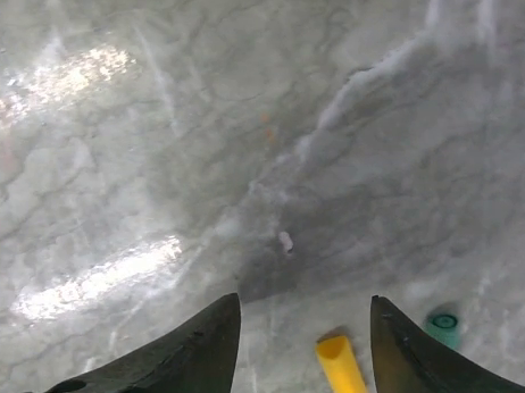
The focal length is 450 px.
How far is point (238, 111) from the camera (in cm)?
13.0
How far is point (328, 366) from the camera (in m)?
0.163
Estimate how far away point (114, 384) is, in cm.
7.7
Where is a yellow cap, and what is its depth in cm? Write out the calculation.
Position in the image: (334, 351)
Edges: (328, 381), (358, 370)
Apparent size = √((358 − 328)² + (381 − 370)²) = 32 px
Physical size ≈ 1.2 cm
Depth = focal length × physical size / apparent size = 450 × 1.2 / 32 = 16.9 cm
